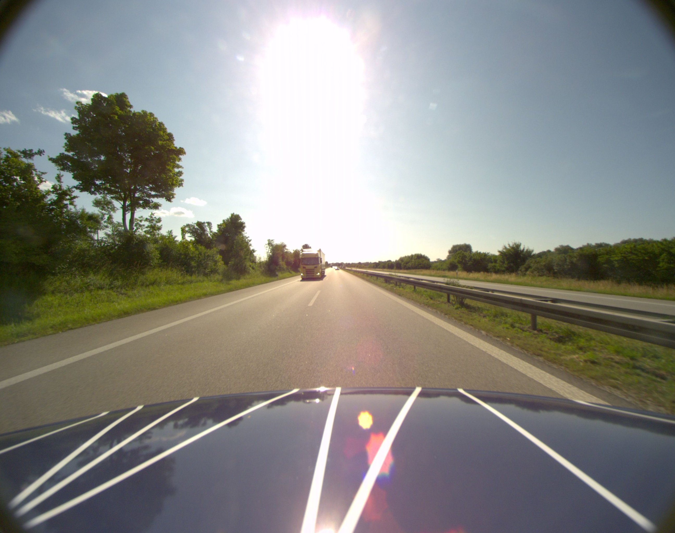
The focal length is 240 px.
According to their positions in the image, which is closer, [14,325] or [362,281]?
[14,325]

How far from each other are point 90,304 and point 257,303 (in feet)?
22.3

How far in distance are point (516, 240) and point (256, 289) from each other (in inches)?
1514

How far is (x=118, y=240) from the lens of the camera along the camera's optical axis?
45.9 ft

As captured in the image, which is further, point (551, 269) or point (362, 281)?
point (551, 269)

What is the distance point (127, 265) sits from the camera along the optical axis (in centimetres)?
1404

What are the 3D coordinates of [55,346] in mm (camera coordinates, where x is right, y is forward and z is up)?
(-6619, 5530, -1798)

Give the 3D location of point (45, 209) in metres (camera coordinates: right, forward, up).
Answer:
(-16.23, 13.11, 3.27)

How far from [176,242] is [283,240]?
47.1 meters

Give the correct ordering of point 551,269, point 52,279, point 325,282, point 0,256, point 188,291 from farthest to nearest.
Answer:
point 551,269
point 325,282
point 188,291
point 52,279
point 0,256

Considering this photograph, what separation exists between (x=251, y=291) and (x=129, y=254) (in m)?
7.25

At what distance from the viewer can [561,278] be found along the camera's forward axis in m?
27.2

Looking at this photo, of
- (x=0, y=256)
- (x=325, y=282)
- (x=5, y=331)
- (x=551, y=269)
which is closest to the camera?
(x=5, y=331)

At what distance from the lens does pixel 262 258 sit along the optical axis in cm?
4900

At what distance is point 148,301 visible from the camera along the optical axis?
12214 millimetres

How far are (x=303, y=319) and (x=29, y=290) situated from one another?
10.3 m

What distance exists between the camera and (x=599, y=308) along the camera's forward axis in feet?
29.2

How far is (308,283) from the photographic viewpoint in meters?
22.8

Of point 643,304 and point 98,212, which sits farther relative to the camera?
point 98,212

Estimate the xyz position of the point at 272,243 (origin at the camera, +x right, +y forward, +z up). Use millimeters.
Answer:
(-12195, 43292, 4586)

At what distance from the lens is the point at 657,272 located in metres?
18.8

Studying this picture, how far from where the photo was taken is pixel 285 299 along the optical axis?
40.7 feet

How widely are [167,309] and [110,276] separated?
17.6 ft
